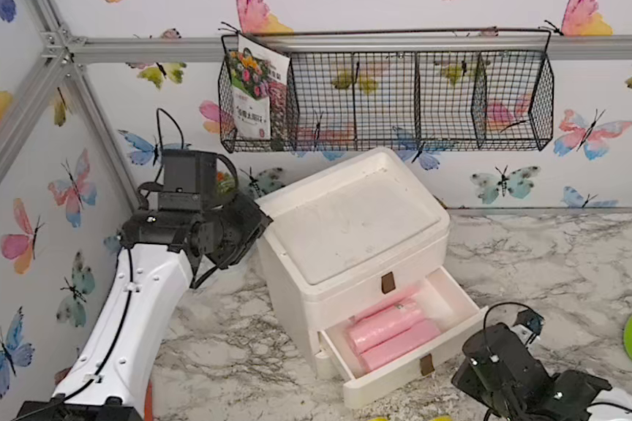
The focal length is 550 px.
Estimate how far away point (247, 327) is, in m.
1.044
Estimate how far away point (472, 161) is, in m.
1.178
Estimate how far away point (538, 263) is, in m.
1.144
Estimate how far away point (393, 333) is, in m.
0.893
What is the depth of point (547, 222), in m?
1.218
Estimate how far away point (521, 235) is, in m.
1.196
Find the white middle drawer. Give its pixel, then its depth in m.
(374, 349), 0.880 m
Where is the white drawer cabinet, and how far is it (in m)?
(354, 251), 0.850 m
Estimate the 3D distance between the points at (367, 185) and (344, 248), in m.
0.146
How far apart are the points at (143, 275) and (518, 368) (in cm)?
41.7
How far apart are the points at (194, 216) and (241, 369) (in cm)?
46.2
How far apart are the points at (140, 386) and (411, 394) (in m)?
0.553
